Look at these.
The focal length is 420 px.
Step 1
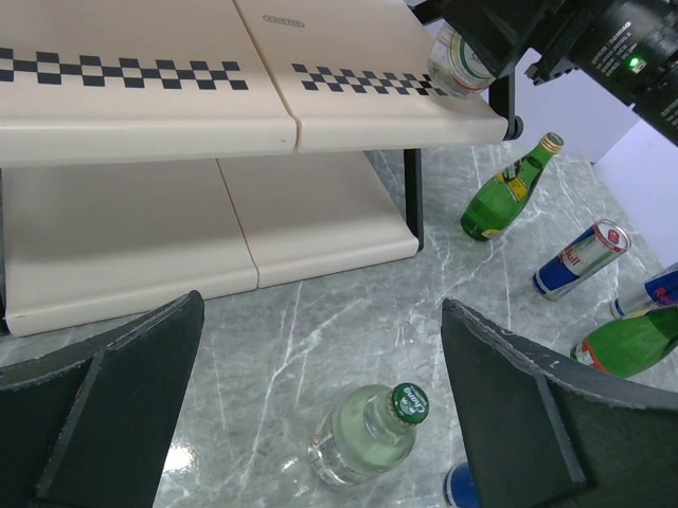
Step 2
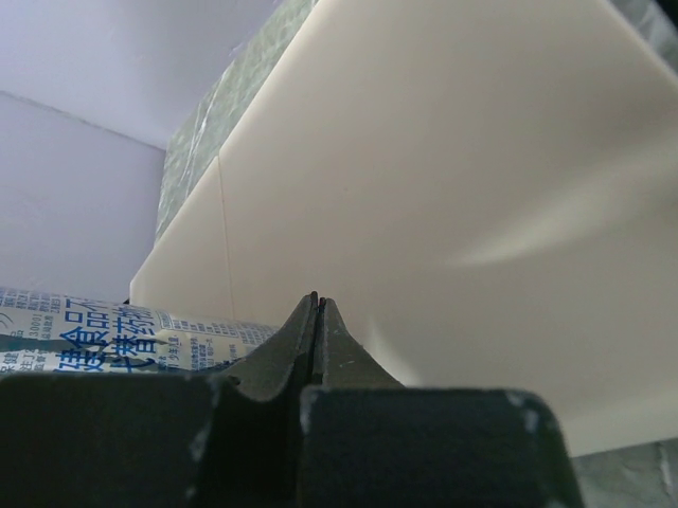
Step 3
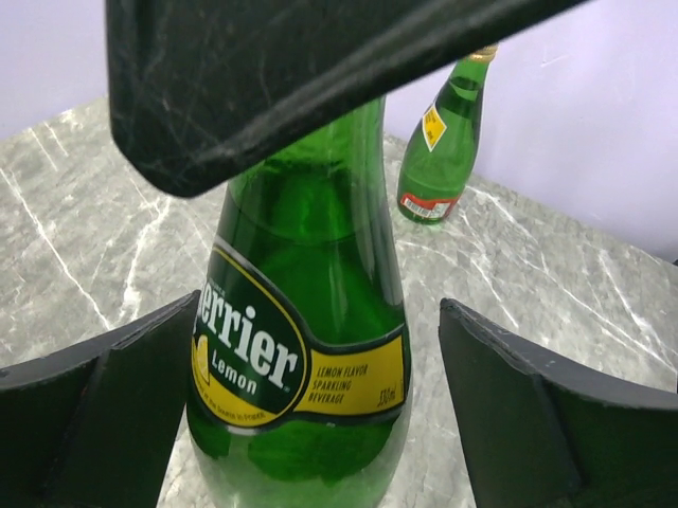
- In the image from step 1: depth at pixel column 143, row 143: 261 mm
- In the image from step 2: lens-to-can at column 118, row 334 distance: 121 mm
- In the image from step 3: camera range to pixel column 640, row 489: 55 mm
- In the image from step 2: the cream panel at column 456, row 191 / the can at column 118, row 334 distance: 117 mm
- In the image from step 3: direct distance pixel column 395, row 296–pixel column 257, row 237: 34 mm
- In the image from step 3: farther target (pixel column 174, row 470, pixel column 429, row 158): pixel column 429, row 158
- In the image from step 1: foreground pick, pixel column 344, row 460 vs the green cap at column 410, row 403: the green cap at column 410, row 403
